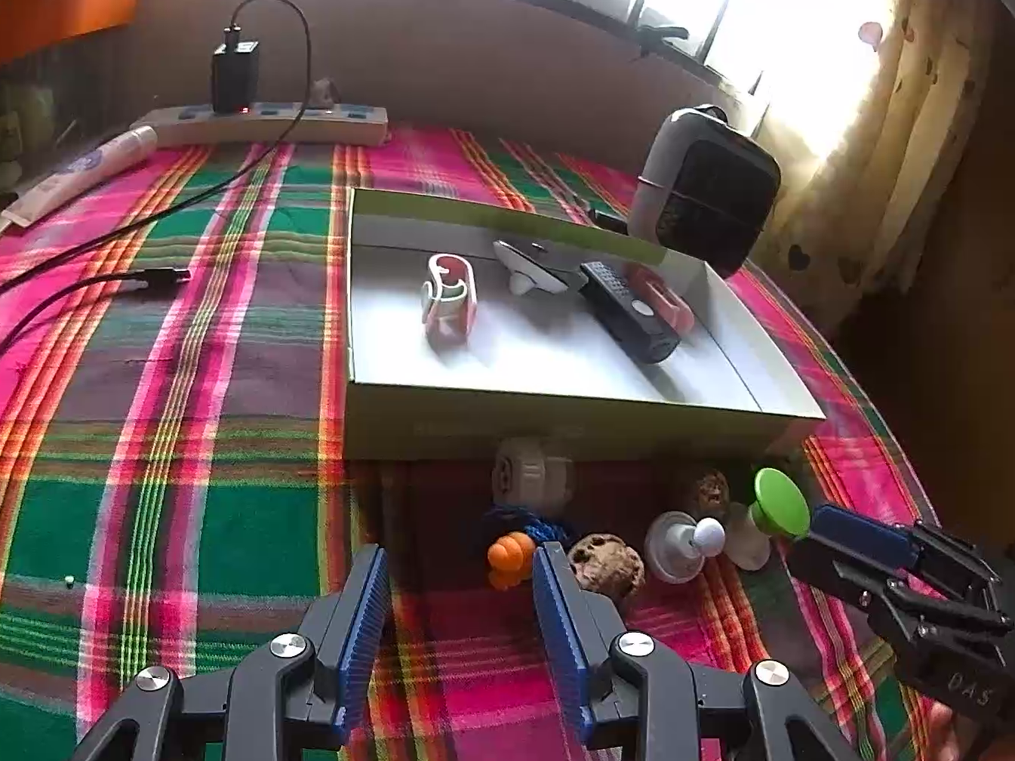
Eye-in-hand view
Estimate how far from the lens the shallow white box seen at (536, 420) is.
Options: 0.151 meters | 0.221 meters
0.151 meters
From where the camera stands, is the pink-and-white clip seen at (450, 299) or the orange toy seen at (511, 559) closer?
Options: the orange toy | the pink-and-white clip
the orange toy
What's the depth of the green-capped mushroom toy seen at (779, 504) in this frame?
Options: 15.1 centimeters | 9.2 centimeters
15.1 centimeters
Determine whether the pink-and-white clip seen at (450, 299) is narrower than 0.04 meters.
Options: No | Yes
Yes
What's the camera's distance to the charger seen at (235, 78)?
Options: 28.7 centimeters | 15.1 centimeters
28.7 centimeters
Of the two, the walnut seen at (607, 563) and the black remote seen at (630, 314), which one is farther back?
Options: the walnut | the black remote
the black remote
